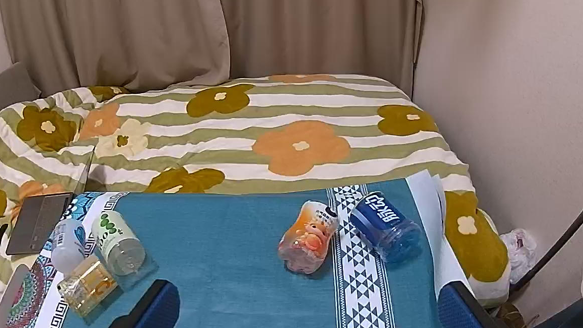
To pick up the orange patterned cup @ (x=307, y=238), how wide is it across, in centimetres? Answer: Approximately 5.6 centimetres
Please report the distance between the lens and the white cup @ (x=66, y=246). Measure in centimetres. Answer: Approximately 36.2 centimetres
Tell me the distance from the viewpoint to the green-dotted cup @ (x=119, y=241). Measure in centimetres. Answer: Approximately 36.5 centimetres
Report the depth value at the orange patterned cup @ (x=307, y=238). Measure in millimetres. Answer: Approximately 377 millimetres
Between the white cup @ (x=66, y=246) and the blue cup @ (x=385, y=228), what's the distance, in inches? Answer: Approximately 18.4 inches
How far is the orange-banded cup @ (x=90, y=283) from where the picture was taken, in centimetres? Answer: Approximately 32.7 centimetres
